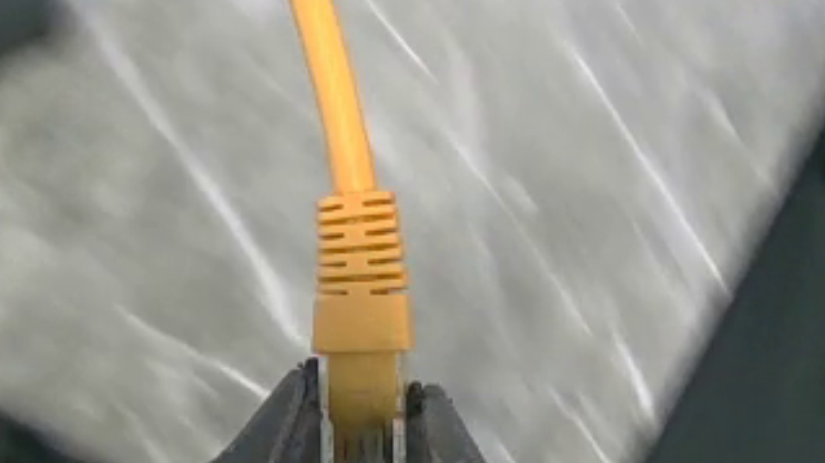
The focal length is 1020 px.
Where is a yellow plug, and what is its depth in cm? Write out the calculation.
Position in the image: (360, 311)
Edges: (314, 347), (407, 347)
Size in the image = 407 - 314 = 93 px
Real size: about 1.3 cm
Depth = focal length * real size / size in the image = 1020 * 1.3 / 93 = 14.3 cm
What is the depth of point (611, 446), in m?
0.308
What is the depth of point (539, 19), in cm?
32.8
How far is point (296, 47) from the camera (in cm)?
30.1
